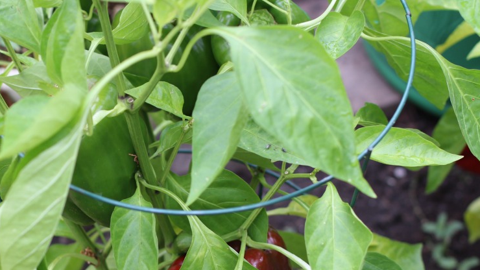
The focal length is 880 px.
### For my depth test, please say which of the unripe green pepper at x=102, y=164 and the point at x=259, y=92 is the farther object.
a: the unripe green pepper at x=102, y=164
b: the point at x=259, y=92
a: the unripe green pepper at x=102, y=164

### Compute the depth of the plant stem at x=135, y=119 in camera coordinates.
a: 148 inches
b: 37 inches
c: 74 inches
d: 18 inches
d: 18 inches

### Is the point at x=254, y=227 at less than 8.6 inches from the camera?
a: No
b: Yes
a: No

### How far is the point at x=410, y=48 from me, looking through this camera?
a: 20 inches
b: 12 inches
c: 8 inches
a: 20 inches

### Along the viewing direction, how far away is the point at x=320, y=263?
a: 17 inches
b: 32 inches
a: 17 inches

